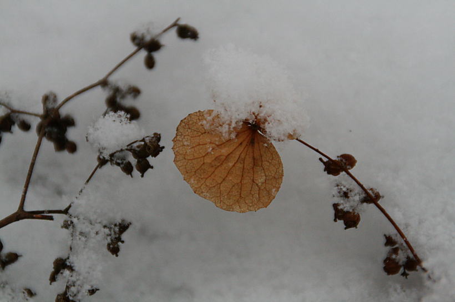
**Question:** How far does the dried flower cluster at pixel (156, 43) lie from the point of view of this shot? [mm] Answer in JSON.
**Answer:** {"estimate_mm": 87}

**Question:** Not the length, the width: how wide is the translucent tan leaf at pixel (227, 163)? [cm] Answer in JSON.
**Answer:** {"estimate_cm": 2.0}

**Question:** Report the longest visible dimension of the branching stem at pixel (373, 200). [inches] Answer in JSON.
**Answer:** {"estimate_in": 1.2}

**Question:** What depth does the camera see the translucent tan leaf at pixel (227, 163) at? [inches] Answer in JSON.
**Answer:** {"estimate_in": 3.2}

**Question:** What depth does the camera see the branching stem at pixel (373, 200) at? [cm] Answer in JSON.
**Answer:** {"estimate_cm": 8.1}

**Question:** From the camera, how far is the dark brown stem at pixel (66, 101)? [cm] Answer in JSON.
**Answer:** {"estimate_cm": 8.3}

